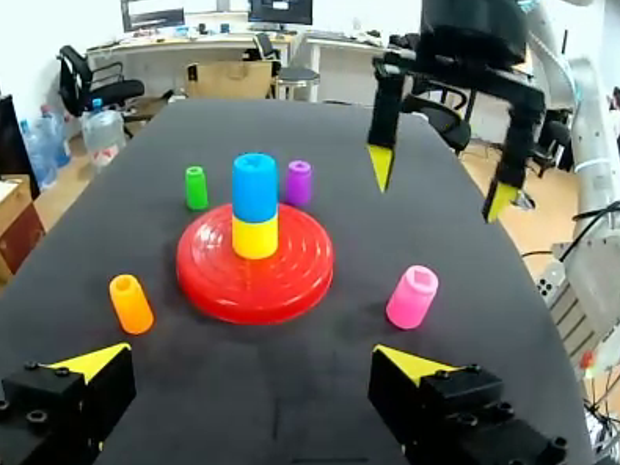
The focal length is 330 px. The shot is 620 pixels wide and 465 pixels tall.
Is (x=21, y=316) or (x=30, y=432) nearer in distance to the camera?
(x=30, y=432)

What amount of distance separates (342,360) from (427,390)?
0.228 meters

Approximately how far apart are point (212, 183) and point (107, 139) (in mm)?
1741

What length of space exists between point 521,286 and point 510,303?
0.152ft

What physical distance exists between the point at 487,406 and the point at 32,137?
258.1cm

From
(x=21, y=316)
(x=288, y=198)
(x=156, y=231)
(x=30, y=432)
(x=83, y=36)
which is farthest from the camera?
(x=83, y=36)

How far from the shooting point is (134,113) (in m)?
2.236

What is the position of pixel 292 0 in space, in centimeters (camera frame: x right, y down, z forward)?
(-8.4, -184.6, 217.1)

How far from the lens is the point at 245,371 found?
0.263 m

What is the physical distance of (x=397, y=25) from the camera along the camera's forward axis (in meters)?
2.513

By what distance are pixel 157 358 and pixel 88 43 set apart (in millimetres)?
3005

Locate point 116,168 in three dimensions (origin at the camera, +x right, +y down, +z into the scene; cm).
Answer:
(-35.6, -12.0, 53.2)

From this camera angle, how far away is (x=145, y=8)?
7.025 feet

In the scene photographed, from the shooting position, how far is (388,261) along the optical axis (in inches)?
15.45

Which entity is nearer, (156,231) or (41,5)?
(156,231)

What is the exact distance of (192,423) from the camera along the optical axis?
0.217 metres

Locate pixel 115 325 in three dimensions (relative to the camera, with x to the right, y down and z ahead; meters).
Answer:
(-0.192, 0.094, 0.279)

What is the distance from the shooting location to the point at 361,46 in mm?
2206

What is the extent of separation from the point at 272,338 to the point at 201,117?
2.188 feet

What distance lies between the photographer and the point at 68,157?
6.557 feet

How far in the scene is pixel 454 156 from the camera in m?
0.695

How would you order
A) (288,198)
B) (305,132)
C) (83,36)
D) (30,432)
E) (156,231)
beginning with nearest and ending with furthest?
(30,432)
(156,231)
(288,198)
(305,132)
(83,36)

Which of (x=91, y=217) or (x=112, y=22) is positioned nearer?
(x=91, y=217)
